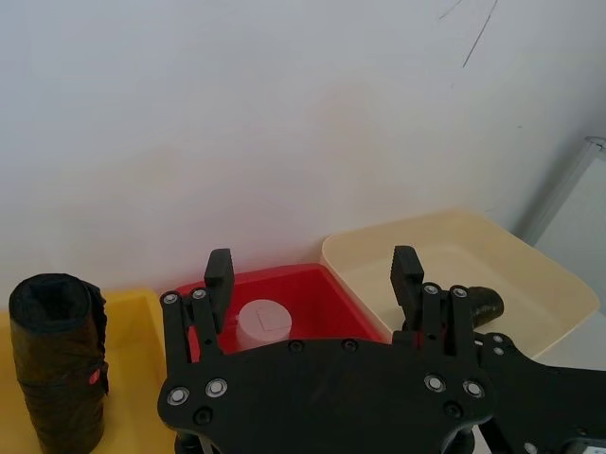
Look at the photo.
What's the distance to the point at (x=213, y=362) from the camera position (cm)? Just the number.
=> 11.2
Would the point at (x=409, y=169) be more than 70 cm from the camera in this shot? (yes/no)
=> no
Who's closer to the camera, the point at (x=41, y=163) or the point at (x=423, y=208)?
=> point at (x=41, y=163)
Depth difference? the point at (x=402, y=66) vs. the point at (x=109, y=135). [cm] Just the number.
=> 13.6
Estimate the distance that separates the point at (x=423, y=208) and the point at (x=468, y=154). [cm] Just the number.
=> 11.0
